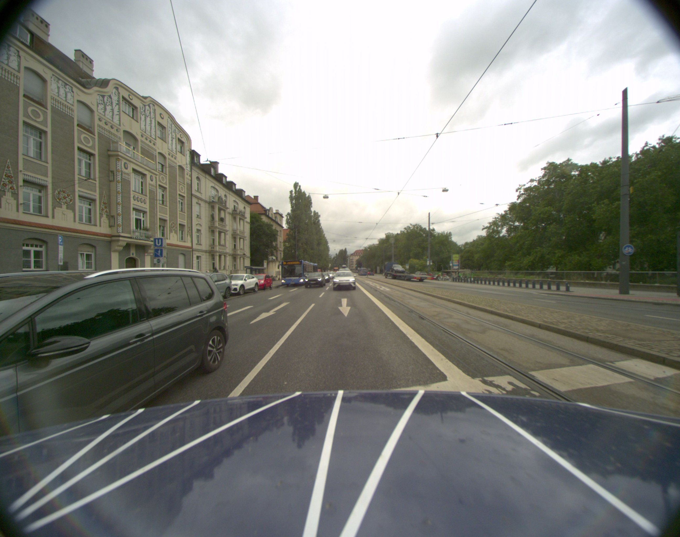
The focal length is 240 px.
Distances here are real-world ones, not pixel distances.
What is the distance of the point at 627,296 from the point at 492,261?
54.7 meters

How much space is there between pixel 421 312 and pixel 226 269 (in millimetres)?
37599

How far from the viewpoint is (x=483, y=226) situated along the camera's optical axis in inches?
2507

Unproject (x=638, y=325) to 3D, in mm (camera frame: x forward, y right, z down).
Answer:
(6367, 7920, 1439)

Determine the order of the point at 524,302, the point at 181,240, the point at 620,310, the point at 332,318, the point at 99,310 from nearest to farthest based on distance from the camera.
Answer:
the point at 99,310 < the point at 332,318 < the point at 620,310 < the point at 524,302 < the point at 181,240

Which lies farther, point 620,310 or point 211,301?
point 620,310

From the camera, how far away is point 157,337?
267cm

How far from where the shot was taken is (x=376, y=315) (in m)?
8.22

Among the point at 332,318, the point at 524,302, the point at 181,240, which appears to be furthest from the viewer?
the point at 181,240

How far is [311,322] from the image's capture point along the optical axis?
7758 millimetres

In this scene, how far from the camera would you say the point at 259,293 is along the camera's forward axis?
19.4m

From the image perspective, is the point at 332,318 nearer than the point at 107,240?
Yes

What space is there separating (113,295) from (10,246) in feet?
71.4

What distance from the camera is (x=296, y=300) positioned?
13.9 metres

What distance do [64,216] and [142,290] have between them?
23603 mm

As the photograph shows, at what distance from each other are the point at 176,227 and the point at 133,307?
107 ft

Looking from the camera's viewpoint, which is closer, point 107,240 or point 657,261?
point 107,240

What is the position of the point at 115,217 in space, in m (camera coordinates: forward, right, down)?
(21.05, -19.95, -4.71)

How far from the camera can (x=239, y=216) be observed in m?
44.4

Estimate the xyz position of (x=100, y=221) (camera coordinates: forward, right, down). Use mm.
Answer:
(20084, -20235, -4161)

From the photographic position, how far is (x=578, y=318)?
21.1 feet

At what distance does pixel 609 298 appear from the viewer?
11804mm

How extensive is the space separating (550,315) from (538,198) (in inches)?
2759
